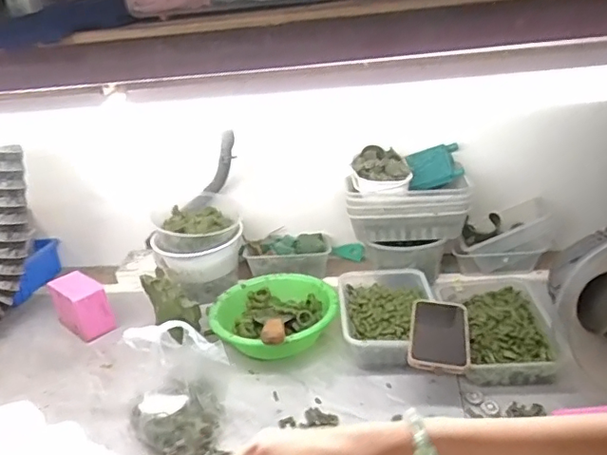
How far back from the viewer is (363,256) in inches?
43.97

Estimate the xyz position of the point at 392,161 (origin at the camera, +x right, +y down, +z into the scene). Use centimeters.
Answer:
(15.9, -11.6, 94.5)

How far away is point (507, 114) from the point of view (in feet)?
3.41

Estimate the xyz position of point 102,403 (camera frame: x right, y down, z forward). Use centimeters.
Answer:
(-29.3, 25.6, 77.5)

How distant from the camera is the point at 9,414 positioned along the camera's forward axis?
61.8 cm

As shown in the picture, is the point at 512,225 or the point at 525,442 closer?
the point at 525,442

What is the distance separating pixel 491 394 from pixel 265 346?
318 millimetres

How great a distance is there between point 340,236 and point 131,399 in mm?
593

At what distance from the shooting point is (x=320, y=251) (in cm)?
104.3

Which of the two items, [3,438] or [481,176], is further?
[481,176]

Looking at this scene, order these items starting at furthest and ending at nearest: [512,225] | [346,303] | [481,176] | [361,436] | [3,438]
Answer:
[481,176] → [512,225] → [346,303] → [3,438] → [361,436]

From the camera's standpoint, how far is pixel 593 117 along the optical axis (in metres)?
0.94

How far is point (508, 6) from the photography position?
453 mm

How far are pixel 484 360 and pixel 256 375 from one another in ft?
1.09

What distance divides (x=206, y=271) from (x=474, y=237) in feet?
1.70

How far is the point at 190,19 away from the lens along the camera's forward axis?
50.7 centimetres

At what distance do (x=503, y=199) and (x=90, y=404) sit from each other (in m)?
0.94

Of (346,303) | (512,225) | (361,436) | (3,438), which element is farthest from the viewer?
(512,225)

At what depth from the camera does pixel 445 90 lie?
113.5cm

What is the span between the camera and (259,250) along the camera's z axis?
1060mm

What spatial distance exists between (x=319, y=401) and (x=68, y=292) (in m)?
0.48

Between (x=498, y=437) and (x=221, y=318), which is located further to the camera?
(x=221, y=318)

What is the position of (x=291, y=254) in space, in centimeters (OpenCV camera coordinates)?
(-2.4, 5.2, 103.5)
